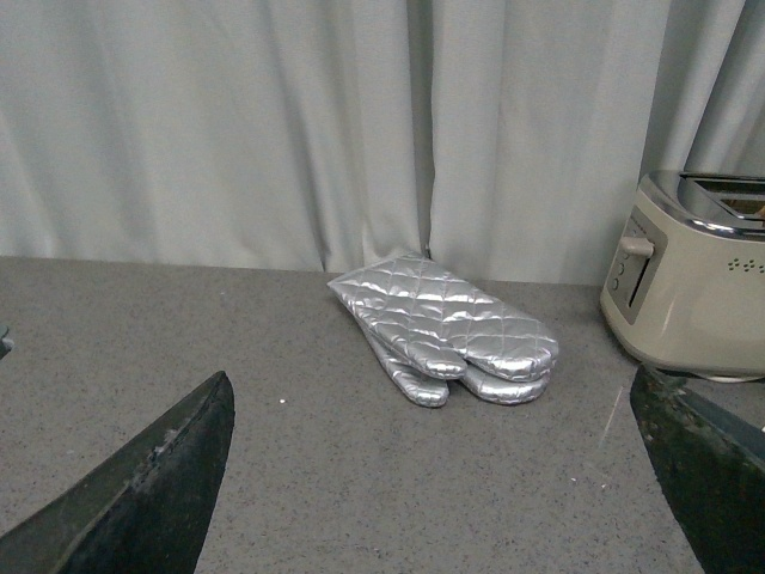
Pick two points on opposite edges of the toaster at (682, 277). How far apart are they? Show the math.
Actual size ≈ 22.2 cm
Endpoints: (682, 172), (682, 370)
Size in pixels = 370 - 172 = 198 px
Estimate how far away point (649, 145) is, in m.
0.597
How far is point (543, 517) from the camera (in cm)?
38.5
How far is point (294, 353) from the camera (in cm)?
54.9
